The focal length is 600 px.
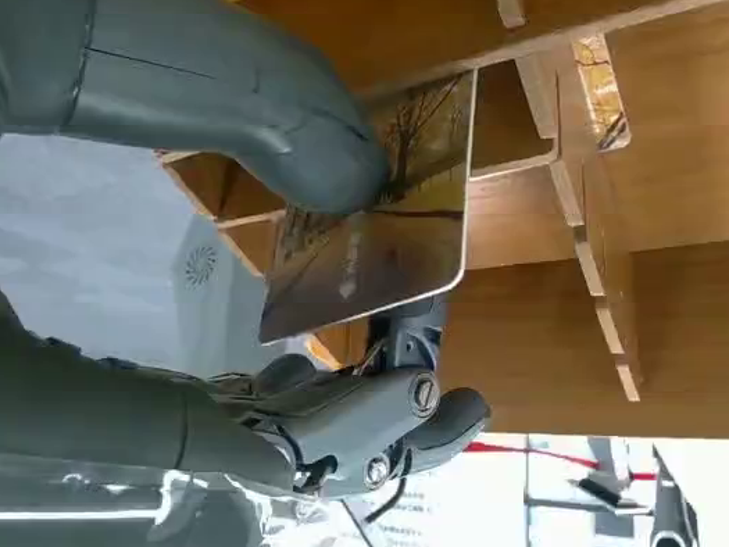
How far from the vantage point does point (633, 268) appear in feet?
0.700

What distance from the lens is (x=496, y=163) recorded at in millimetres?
146

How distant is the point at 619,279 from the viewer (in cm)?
18.8

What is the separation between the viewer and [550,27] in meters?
0.119

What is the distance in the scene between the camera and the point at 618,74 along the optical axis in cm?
16.5

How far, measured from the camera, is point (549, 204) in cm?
21.1

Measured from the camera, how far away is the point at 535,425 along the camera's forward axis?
21.1 centimetres

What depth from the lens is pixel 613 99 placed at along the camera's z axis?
17.2cm

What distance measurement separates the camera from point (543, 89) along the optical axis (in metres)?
0.132
